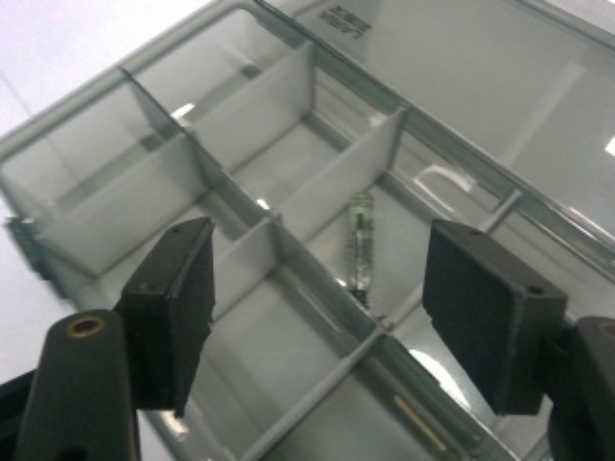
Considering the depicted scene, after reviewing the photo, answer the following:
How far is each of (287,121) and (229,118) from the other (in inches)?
1.46

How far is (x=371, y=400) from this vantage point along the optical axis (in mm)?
147

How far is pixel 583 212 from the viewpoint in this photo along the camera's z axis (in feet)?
0.584

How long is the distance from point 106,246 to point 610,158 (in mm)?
215

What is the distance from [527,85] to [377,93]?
94 mm

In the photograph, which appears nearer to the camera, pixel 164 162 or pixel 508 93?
pixel 164 162

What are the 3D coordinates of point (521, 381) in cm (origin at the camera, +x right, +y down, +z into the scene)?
(3.7, 2.6, 7.4)

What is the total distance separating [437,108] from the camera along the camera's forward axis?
0.201 m

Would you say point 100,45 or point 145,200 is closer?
point 145,200

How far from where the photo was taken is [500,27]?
0.221m

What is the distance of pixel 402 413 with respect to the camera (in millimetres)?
145

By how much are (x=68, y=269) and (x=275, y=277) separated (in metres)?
0.076

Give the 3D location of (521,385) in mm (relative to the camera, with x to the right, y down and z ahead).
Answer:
(37, 27, 74)

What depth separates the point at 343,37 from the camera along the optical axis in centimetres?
21.9

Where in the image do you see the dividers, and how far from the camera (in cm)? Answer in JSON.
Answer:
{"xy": [337, 177], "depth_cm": 15.1}

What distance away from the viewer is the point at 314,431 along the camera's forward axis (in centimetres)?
14.4

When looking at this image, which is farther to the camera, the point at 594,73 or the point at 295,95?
the point at 594,73

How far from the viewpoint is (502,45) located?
216 millimetres
